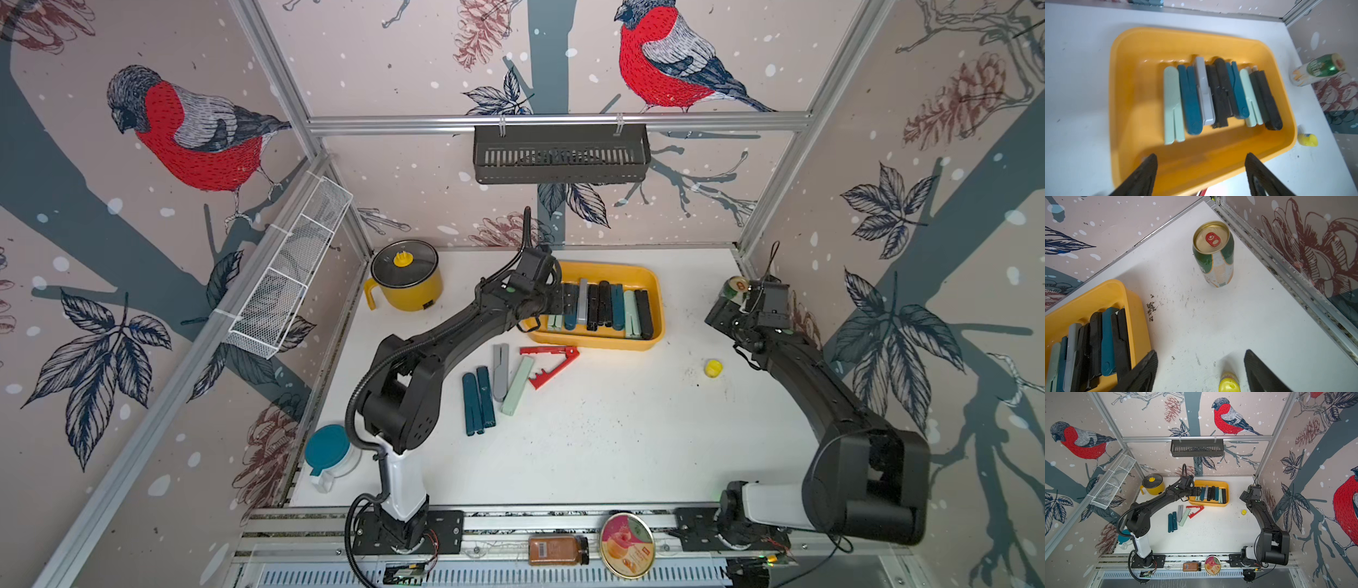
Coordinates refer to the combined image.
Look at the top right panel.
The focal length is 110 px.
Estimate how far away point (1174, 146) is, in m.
0.22
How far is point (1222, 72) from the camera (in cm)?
26.8
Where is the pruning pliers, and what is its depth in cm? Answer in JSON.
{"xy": [1190, 100], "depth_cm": 22.3}
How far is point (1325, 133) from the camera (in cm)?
39.9
